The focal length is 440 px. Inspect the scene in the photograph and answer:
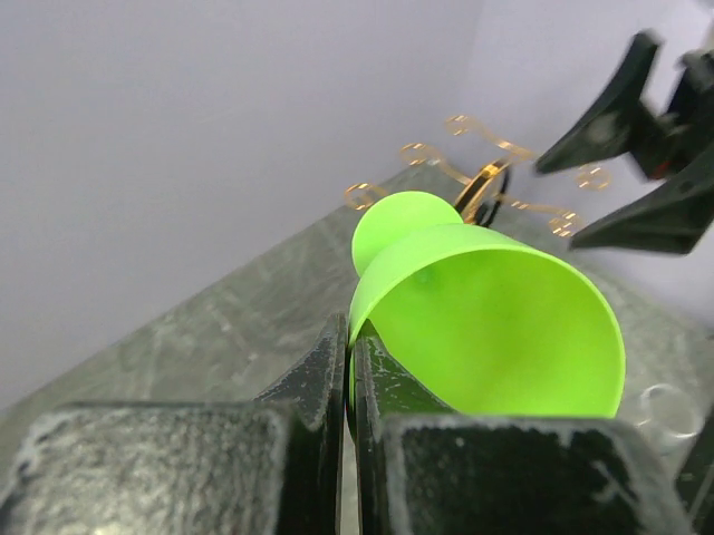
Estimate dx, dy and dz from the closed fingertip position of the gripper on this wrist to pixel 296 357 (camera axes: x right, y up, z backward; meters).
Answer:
(-0.095, -0.117, -0.536)

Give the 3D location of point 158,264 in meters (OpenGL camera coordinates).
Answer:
(-0.299, 0.009, -0.660)

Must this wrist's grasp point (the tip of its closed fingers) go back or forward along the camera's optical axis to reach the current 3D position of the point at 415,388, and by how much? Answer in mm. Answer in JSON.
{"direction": "back", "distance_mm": 62}

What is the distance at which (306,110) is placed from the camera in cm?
68.4

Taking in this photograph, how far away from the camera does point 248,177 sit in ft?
2.24

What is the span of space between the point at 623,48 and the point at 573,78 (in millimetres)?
85

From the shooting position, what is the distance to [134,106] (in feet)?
1.62

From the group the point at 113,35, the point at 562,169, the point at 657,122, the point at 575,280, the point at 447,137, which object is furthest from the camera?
the point at 447,137

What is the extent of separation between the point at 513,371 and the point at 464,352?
0.94 inches

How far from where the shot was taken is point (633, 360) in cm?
71.2

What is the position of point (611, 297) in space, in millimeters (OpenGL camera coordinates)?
(470, -49, -796)

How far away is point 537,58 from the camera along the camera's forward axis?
769 mm

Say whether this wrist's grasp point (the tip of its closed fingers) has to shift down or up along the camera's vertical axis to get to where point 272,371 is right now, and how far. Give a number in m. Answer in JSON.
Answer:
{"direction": "down", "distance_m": 0.136}

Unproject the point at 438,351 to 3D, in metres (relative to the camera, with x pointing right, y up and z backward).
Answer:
(0.037, -0.036, -0.195)

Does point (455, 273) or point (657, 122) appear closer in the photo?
point (455, 273)

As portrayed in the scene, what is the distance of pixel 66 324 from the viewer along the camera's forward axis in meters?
0.60

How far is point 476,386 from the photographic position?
180 millimetres

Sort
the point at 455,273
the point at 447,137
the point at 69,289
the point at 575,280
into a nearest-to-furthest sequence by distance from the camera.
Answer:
the point at 575,280, the point at 455,273, the point at 69,289, the point at 447,137

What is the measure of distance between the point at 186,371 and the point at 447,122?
73.6 centimetres

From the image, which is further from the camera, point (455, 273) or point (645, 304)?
point (645, 304)

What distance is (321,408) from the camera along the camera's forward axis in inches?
2.90

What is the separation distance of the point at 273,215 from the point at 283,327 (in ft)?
0.66

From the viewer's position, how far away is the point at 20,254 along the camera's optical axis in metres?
0.50

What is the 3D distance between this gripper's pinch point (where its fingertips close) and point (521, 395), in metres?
0.07

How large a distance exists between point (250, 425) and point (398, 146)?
934mm

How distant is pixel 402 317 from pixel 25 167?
46.3 cm

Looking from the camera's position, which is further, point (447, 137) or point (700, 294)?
point (447, 137)
